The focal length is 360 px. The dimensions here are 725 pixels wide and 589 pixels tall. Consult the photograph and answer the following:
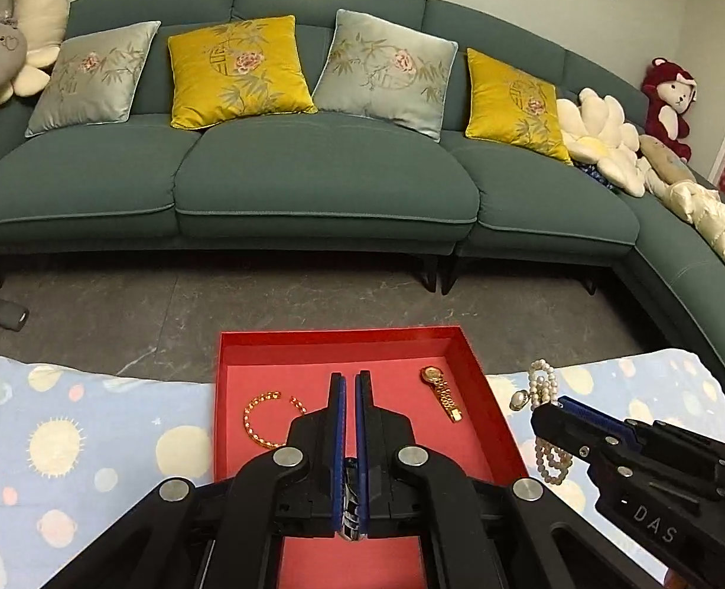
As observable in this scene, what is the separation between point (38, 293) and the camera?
792 millimetres

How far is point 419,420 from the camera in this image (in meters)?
0.334

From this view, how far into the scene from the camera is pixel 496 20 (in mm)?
1108

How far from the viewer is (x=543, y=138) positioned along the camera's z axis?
107.6cm

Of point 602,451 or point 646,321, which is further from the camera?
point 646,321

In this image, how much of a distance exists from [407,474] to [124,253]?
1.212m

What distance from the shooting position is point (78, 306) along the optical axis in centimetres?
80.6

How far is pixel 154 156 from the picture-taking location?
2.309 feet

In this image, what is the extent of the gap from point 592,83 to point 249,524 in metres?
1.983

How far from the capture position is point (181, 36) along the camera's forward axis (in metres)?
0.842

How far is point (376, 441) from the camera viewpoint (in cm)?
8.7

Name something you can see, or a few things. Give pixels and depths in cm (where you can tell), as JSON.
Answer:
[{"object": "gold bracelet", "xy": [263, 420]}, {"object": "green sofa", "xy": [317, 175], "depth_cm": 75.0}, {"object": "silver watch", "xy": [350, 494]}, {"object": "gold watch", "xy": [444, 394], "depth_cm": 35.2}, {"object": "planet-print cloth", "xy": [74, 453], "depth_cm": 22.9}, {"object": "red tray", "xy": [482, 382], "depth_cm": 32.5}]

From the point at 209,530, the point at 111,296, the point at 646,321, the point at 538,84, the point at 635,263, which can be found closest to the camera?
the point at 209,530

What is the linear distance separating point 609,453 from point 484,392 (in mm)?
206

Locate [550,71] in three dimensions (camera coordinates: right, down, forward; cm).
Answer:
(83.4, -97.5, 123.4)

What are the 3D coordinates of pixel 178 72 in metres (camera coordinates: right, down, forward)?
(-0.541, -0.658, 0.838)

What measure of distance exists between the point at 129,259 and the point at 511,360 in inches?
46.62

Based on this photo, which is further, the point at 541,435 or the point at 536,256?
the point at 536,256
